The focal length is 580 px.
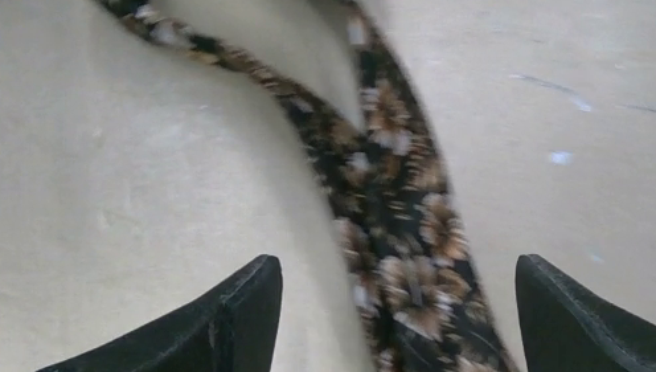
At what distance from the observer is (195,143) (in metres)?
0.218

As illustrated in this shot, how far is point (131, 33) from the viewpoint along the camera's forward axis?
0.228 metres

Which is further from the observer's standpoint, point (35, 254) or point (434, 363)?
point (35, 254)

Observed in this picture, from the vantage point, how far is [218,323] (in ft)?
0.331

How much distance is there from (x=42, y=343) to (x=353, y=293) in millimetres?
111

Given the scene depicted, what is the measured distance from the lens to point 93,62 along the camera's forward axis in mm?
229

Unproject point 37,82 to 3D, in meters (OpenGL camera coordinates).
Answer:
(-0.107, 0.038, -0.231)

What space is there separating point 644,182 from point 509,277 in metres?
0.060

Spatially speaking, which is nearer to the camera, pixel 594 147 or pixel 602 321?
pixel 602 321

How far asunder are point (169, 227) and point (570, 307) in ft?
0.504

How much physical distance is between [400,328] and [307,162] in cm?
6.9

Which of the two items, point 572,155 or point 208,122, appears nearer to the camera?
point 572,155

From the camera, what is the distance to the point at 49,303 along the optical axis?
0.710ft

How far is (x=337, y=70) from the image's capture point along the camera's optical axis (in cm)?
21.5

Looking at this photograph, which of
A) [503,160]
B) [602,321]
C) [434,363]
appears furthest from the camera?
[503,160]

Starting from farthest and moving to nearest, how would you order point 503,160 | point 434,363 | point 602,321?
point 503,160
point 434,363
point 602,321

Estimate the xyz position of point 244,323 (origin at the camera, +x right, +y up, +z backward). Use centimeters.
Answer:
(-1.6, -2.7, -11.4)

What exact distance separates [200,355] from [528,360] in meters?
0.077

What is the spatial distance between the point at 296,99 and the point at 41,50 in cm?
10.0

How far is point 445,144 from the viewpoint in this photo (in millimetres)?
205

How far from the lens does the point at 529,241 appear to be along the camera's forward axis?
196 millimetres

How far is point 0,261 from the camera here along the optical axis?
0.221 metres

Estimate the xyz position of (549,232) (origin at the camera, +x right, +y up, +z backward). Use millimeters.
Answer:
(79, -16, -195)
